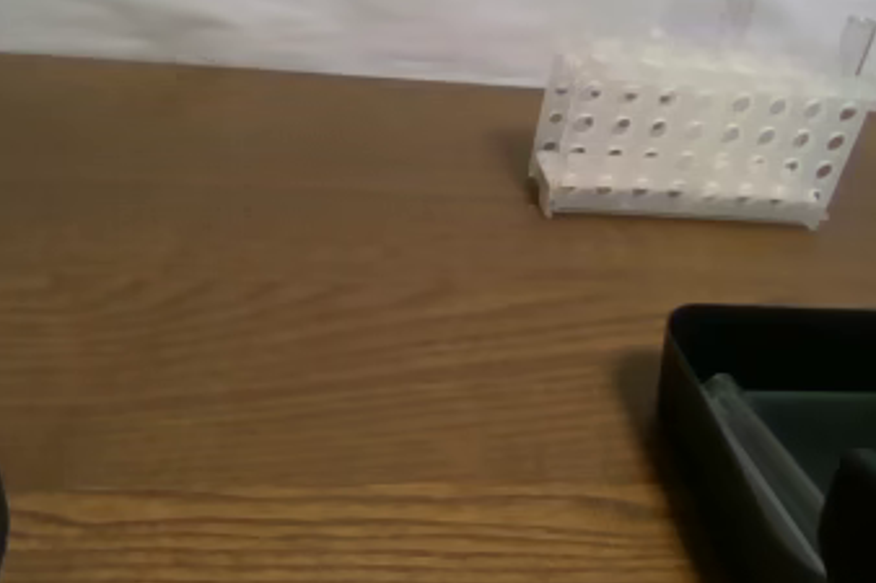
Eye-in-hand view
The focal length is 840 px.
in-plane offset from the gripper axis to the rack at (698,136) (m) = right: 0.157, down: 0.112
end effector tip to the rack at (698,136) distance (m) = 0.428
